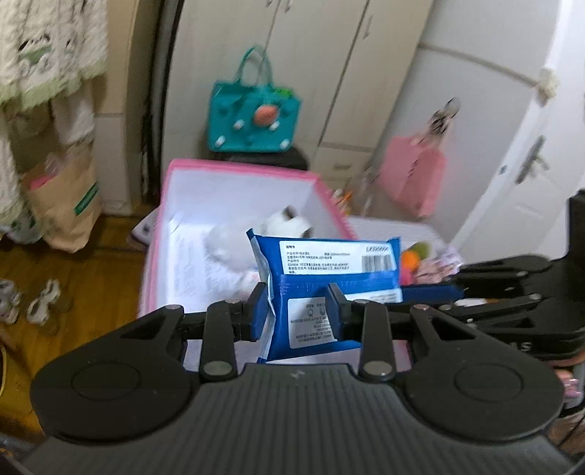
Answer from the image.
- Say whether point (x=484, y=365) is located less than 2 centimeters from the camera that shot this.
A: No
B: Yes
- A
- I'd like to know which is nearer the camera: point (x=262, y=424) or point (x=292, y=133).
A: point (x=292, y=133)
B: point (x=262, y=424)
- B
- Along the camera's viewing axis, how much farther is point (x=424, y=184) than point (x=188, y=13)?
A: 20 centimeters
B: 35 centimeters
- B
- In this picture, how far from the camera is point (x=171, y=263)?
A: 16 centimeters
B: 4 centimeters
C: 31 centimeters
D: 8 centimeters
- C
